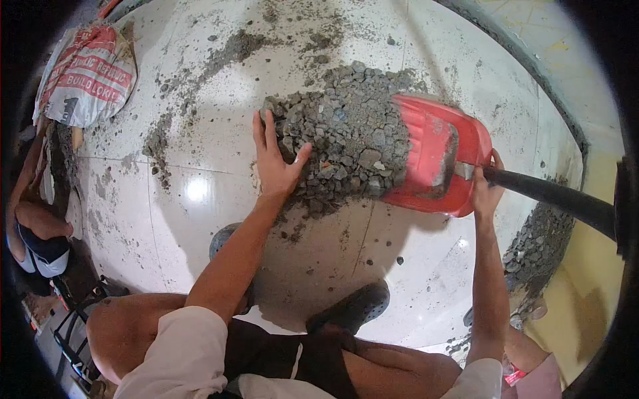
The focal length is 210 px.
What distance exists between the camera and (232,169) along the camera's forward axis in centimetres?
41.7

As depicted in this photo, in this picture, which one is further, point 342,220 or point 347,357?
point 342,220

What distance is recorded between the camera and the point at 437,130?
0.382m

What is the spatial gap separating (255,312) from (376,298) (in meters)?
0.355

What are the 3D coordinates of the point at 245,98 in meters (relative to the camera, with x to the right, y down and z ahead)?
(-0.153, -0.231, 0.365)

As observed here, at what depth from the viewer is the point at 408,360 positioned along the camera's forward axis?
257mm

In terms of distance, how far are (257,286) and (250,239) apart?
0.871ft

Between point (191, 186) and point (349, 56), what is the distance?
468 millimetres

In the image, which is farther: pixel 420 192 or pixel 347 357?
pixel 420 192

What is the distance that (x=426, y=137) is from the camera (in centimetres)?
38.9

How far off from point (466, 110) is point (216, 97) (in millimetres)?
594

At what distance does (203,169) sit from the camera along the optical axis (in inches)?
16.33

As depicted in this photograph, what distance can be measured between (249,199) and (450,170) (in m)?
0.476

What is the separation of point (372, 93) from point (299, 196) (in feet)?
0.859

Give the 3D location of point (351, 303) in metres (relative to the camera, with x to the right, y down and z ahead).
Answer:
(0.091, 0.263, 0.517)

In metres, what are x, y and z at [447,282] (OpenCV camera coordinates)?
(0.422, 0.243, 0.541)

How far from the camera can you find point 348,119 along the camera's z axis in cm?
36.2

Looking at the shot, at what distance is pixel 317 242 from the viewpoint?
47.8 cm

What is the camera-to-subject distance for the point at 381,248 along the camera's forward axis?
19.13 inches

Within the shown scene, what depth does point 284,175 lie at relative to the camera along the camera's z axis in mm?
353
